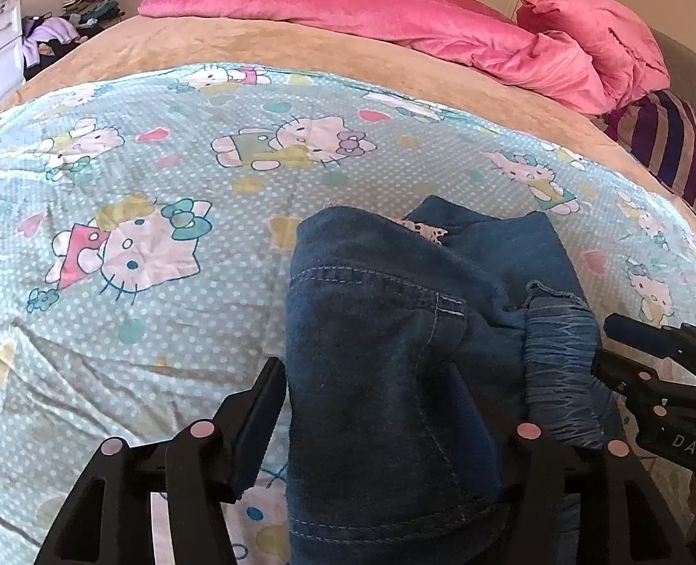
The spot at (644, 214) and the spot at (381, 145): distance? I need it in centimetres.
About 41.9 centimetres
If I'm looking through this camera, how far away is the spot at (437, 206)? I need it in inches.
About 7.9 inches
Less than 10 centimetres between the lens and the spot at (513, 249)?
No
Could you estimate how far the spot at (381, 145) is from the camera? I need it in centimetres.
About 27.1 centimetres
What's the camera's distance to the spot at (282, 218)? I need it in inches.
About 8.0 inches
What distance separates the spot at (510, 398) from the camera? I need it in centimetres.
About 11.1 centimetres
